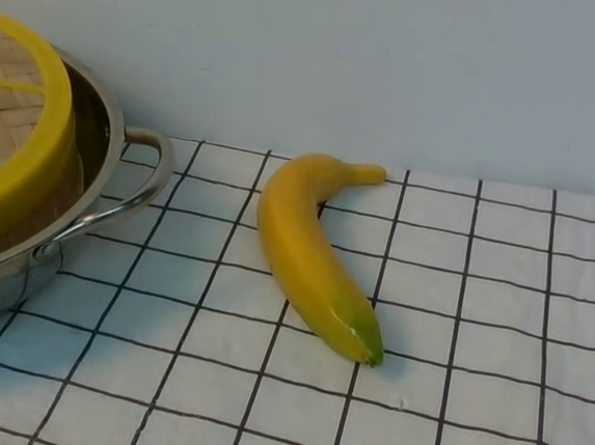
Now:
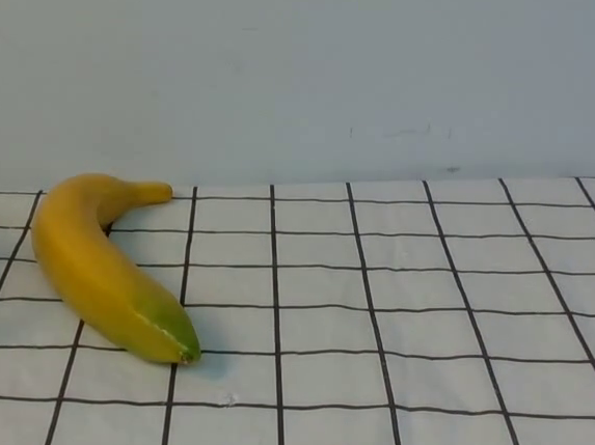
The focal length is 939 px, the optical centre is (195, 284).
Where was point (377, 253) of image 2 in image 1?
[564, 278]
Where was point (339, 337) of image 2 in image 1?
[507, 362]
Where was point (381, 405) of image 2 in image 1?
[530, 439]
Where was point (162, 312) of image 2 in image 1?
[356, 319]
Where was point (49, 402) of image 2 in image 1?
[252, 374]
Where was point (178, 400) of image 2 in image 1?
[356, 395]
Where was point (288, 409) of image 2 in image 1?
[448, 424]
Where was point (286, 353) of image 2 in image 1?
[457, 368]
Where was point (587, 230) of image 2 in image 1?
out of view
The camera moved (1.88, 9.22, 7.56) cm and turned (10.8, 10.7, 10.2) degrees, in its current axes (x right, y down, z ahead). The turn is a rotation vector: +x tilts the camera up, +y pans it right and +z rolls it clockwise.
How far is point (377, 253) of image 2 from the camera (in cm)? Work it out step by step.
In image 1: (564, 278)
Lens distortion: small
Without the rotation = (564, 278) rotated by (-10.8, -10.7, -10.2) degrees = (385, 404)
Disparity in y = 404 - 253 = 151 px
Pixels from centre = 404 - 284 = 120 px
Depth = (focal length × move down - pixels from centre × move ahead) / disparity = (939 × 9.22 - 120 × 7.56) / 151 = (8657.58 - 907.2) / 151 = 7750.38 / 151 = 51.3 cm
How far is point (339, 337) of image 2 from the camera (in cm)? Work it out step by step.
In image 1: (507, 362)
Lens distortion: small
Without the rotation = (507, 362) rotated by (-10.8, -10.7, -10.2) degrees = (352, 496)
Disparity in y = 496 - 337 = 159 px
Pixels from centre = 496 - 284 = 212 px
Depth = (focal length × move down - pixels from centre × move ahead) / disparity = (939 × 9.22 - 212 × 7.56) / 159 = (8657.58 - 1602.72) / 159 = 7054.86 / 159 = 44.4 cm
